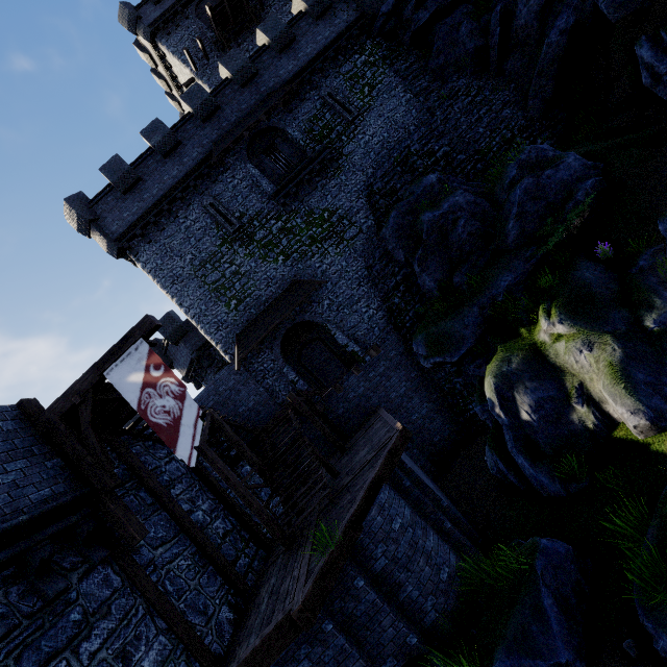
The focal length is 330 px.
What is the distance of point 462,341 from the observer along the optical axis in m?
12.2

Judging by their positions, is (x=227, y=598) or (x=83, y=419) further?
(x=227, y=598)

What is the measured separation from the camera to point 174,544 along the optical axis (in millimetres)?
8320

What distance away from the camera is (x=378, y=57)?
64.1 feet

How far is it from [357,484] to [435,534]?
2229 mm

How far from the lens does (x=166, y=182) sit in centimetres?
1855

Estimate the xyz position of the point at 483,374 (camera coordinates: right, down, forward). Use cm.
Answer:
(551, 152, 1229)

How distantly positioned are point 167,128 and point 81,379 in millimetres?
16970

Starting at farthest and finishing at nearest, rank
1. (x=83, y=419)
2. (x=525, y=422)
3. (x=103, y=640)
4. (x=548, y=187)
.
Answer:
(x=548, y=187) → (x=525, y=422) → (x=83, y=419) → (x=103, y=640)

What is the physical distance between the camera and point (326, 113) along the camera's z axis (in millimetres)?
19219

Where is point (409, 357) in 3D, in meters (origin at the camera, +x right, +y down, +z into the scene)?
(3.90, 1.27, 17.23)

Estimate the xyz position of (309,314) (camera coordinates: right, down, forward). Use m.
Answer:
(-1.31, -1.03, 17.80)

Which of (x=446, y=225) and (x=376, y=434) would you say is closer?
(x=376, y=434)

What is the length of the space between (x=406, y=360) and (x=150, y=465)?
474 inches

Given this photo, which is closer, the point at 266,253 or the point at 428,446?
the point at 428,446

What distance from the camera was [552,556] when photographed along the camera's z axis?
6473 mm

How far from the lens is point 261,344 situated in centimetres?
1767

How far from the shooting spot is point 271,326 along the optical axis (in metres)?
16.9

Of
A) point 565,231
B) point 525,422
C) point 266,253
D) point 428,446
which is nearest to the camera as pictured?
point 525,422

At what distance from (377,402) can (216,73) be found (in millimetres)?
27938

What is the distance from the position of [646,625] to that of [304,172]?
775 inches

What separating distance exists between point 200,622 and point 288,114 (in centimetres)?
2246

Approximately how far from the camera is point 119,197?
18.5 metres
